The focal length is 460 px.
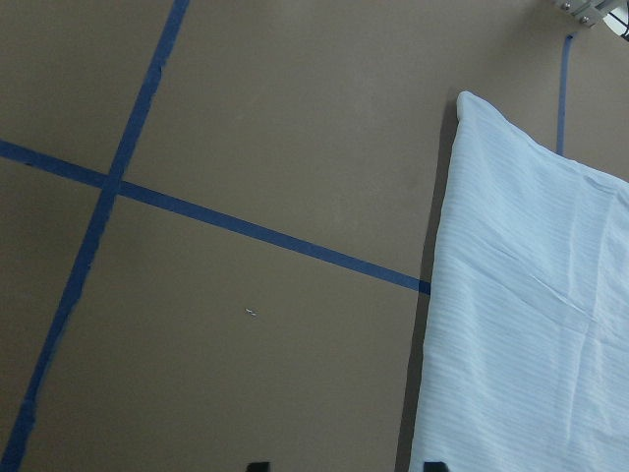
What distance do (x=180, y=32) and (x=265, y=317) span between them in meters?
0.217

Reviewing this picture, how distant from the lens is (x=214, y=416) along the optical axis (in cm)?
29.4

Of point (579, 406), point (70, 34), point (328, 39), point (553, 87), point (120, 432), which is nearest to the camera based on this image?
point (120, 432)

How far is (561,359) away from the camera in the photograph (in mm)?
426

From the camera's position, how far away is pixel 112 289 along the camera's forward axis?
284 mm

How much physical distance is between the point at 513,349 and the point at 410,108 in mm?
234

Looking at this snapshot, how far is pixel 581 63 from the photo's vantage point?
0.537 m

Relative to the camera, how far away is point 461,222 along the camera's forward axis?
0.409 m

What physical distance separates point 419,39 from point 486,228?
19.0 centimetres

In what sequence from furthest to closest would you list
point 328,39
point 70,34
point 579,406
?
point 579,406
point 328,39
point 70,34

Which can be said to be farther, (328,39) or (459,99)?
(459,99)

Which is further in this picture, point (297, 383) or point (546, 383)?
point (546, 383)

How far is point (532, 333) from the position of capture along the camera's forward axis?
417 mm

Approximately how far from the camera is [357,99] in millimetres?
392

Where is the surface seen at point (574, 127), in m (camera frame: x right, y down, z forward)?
(0.288, -0.124, 0.507)

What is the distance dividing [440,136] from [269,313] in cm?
23.2

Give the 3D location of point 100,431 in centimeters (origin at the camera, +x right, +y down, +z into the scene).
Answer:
(-12.5, 11.2, 26.7)

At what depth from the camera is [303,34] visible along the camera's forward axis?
381 mm

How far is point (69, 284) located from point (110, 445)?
3.86 inches

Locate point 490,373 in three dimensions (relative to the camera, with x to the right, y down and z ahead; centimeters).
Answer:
(15.1, 11.5, 39.2)

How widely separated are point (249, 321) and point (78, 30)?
0.227 m

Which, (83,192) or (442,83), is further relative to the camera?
(442,83)

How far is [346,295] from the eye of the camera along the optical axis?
1.148ft
